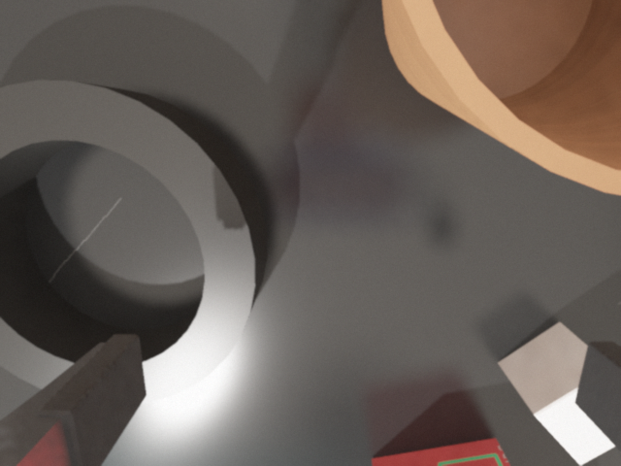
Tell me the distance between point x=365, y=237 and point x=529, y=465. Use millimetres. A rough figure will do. 128 millimetres
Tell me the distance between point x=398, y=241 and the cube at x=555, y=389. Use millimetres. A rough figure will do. 70 millimetres
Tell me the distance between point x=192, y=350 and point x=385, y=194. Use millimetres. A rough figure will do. 85 millimetres
